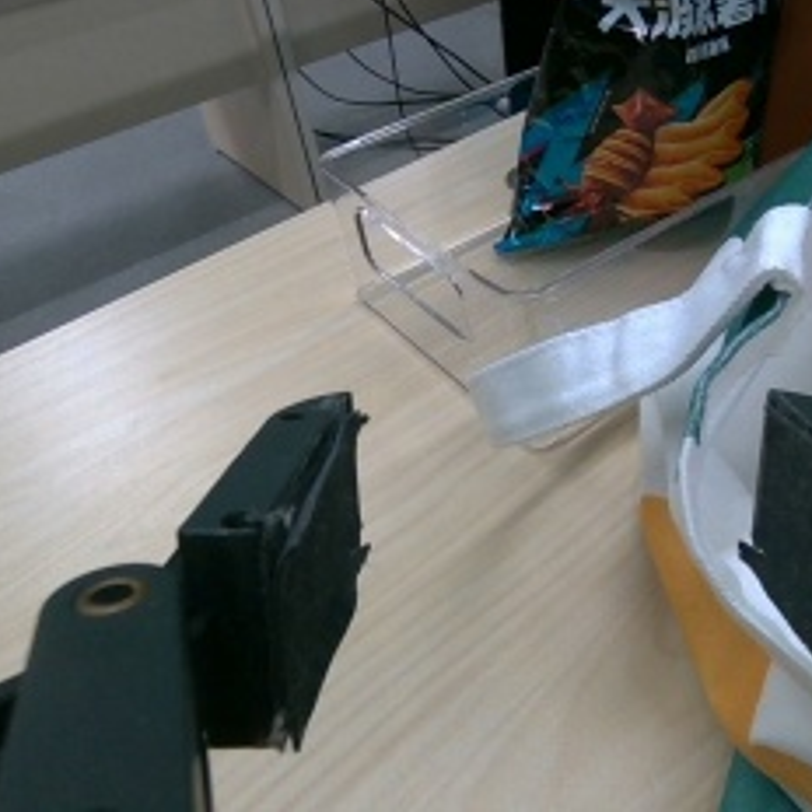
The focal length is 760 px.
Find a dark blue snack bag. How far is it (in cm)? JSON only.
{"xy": [642, 127], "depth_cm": 35.3}
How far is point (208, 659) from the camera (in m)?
0.073
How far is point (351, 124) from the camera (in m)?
2.081
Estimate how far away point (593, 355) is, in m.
0.196
